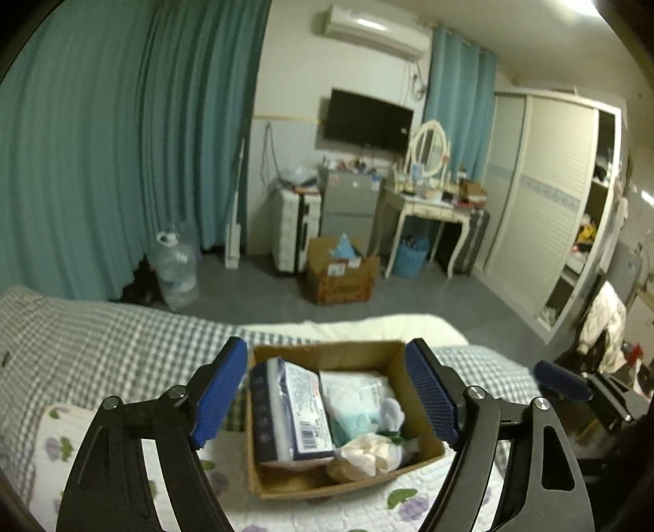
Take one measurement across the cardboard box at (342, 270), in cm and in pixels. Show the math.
Real size ≈ 46.7 cm
Edges: (307, 270), (378, 271)
Size in pixels = √((378 − 307)² + (271 − 270)²) = 71 px
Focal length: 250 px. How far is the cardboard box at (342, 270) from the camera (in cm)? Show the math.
Depth = focal length × real size ÷ size in pixels = 250 × 46.7 ÷ 71 = 164.4 cm
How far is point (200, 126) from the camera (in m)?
1.52
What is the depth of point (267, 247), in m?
2.13
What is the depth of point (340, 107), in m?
1.61
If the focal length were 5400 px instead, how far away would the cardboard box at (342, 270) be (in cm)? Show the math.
Depth = focal length × real size ÷ size in pixels = 5400 × 46.7 ÷ 71 = 3551.8 cm
